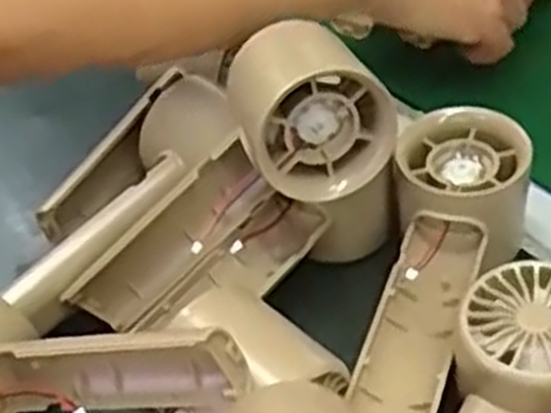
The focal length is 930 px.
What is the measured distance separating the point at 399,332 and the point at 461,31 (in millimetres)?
186

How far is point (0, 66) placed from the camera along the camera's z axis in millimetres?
385

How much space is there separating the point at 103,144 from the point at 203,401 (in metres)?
0.171

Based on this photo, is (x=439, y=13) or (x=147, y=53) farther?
(x=439, y=13)

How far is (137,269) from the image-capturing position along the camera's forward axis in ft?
1.300

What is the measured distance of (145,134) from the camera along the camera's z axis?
44.3 centimetres

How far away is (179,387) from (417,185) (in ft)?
0.431

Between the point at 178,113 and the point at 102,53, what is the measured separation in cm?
5.2

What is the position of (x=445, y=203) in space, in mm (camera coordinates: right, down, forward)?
(70, -1, 381)

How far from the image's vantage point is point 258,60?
0.380 m

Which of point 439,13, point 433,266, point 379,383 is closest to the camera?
point 379,383

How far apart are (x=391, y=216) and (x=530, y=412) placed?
0.413 feet

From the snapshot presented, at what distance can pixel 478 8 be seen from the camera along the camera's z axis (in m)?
0.468

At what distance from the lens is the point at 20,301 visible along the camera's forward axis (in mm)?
391

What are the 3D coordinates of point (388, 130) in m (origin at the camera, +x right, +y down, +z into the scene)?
(0.045, -0.030, 0.369)

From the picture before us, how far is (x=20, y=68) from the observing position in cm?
38.9

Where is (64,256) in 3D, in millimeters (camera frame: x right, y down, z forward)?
(-90, 21, 401)

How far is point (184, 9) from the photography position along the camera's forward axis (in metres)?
0.395

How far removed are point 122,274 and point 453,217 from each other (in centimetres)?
14.1

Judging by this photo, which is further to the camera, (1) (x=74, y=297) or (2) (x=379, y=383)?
(1) (x=74, y=297)

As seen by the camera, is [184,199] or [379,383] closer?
[379,383]

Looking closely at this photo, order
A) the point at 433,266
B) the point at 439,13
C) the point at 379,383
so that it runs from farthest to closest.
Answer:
the point at 439,13 > the point at 433,266 > the point at 379,383

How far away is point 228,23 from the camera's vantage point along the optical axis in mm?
417
